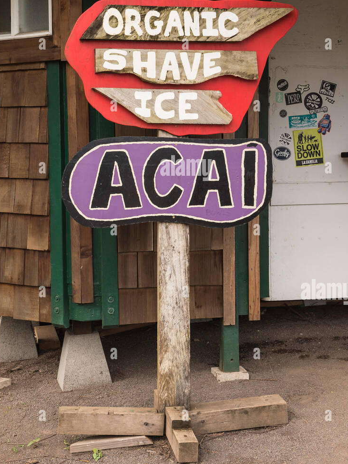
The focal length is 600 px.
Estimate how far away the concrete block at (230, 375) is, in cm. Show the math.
Endpoints: (212, 375), (248, 373)
Physical size ≈ 27.1 cm
Size in pixels = √((248 − 212)² + (375 − 373)²) = 36 px
Distance from the camera = focal length × physical size / size in pixels = 600 × 27.1 / 36 = 451.7 cm
